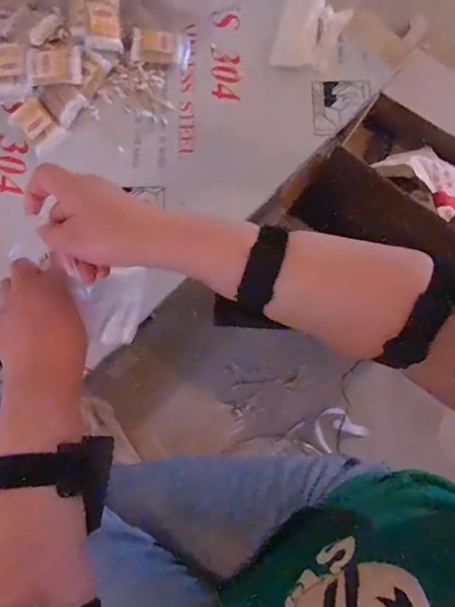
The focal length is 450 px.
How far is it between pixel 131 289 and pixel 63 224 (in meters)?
0.18

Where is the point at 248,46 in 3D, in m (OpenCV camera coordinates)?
(0.032, -0.404, 0.694)

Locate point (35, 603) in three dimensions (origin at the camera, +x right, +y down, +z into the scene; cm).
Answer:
(-11.4, 17.7, 26.1)

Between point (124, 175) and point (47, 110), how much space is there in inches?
5.67

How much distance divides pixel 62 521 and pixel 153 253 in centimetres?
20.3

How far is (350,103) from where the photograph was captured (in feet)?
2.22

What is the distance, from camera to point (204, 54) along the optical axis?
0.68 meters

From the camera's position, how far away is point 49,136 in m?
0.63

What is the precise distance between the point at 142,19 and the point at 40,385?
614mm

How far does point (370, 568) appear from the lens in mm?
287

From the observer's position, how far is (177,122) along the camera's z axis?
26.06 inches

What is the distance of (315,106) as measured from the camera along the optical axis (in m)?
0.69

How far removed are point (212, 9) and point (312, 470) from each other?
68.5cm

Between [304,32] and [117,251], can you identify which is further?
[304,32]

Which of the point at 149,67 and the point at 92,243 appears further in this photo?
the point at 149,67

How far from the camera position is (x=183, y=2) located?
69.0 centimetres

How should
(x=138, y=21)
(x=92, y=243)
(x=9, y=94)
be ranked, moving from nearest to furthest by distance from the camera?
(x=92, y=243)
(x=9, y=94)
(x=138, y=21)

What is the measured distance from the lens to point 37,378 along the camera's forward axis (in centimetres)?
34.6

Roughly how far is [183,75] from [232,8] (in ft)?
0.43

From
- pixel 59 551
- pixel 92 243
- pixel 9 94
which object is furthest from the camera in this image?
pixel 9 94

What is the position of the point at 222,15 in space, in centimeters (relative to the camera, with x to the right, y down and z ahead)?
(-0.9, -45.3, 69.1)

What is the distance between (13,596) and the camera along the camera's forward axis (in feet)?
0.85

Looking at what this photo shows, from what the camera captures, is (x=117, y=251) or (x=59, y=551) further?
(x=117, y=251)
